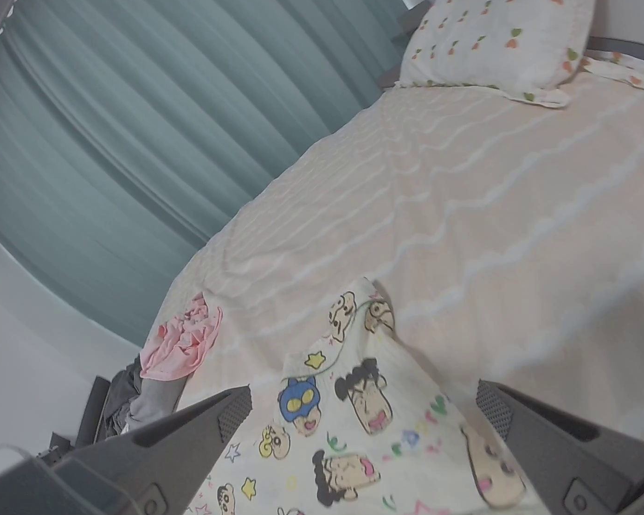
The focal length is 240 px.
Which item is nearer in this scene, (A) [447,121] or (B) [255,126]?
(A) [447,121]

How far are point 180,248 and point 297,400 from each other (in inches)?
62.12

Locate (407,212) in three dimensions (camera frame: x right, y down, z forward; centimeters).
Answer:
(10.5, -5.6, 28.5)

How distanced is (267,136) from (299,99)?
242 mm

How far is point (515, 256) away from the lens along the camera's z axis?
156 millimetres

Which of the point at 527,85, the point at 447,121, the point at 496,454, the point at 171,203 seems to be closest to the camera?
the point at 496,454

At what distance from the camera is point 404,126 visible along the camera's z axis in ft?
1.547

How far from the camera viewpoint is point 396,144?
17.20 inches

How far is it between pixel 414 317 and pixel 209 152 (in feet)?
4.399

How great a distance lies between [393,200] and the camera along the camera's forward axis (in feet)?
1.064

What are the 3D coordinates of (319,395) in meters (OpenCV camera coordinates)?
(-0.005, 0.125, 0.200)

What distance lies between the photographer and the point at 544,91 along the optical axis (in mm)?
227

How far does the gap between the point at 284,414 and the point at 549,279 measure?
0.254 meters

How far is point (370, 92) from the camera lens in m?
1.118

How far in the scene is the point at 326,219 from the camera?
1.433 feet

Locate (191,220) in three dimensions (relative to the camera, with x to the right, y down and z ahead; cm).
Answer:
(-79.3, -22.6, 138.0)

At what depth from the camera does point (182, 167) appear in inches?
47.24

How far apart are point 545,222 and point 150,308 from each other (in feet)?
7.644

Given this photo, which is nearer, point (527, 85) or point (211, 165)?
point (527, 85)

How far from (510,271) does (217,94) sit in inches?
53.49

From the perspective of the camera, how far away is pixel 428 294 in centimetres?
19.7

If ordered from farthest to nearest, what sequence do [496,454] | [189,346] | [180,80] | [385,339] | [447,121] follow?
[180,80], [189,346], [447,121], [385,339], [496,454]
